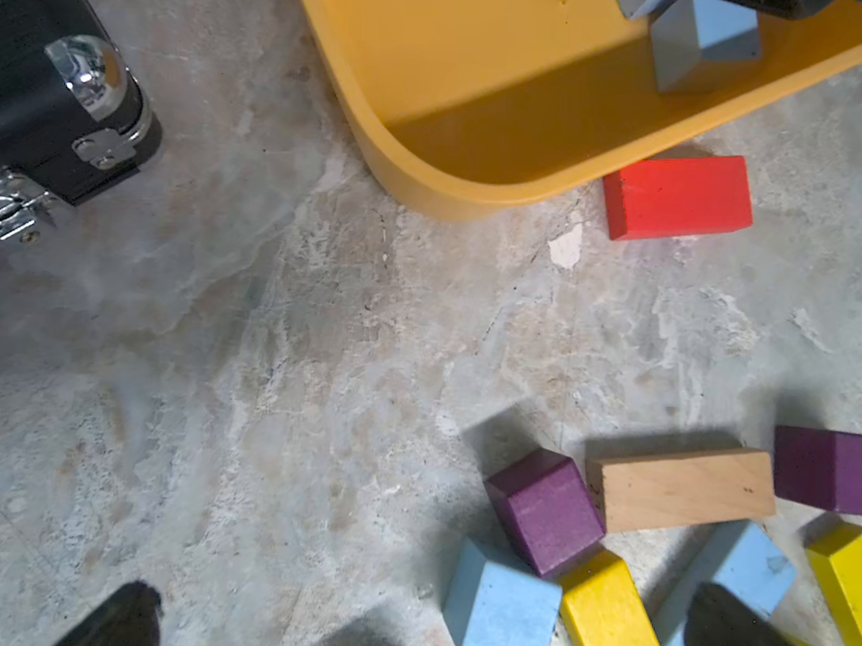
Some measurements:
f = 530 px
Ignoring left-right and up-down, how far ahead of the fingers along the gripper's axis is the blue cube? Answer: ~56 mm.
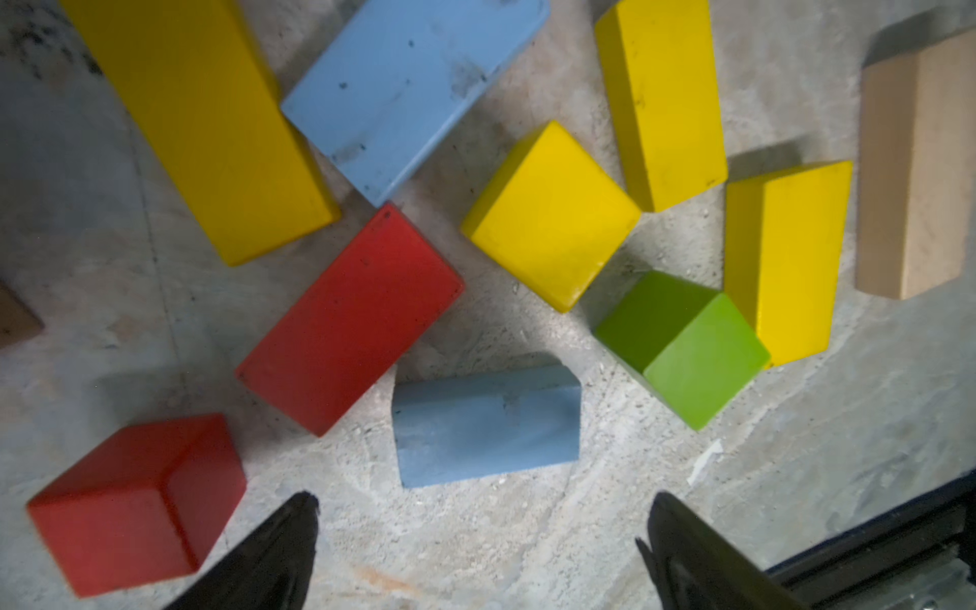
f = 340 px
Ignoring left-right and up-down, how far ahead of the fingers along the gripper's axis is the blue building block? Answer: ~20 mm.
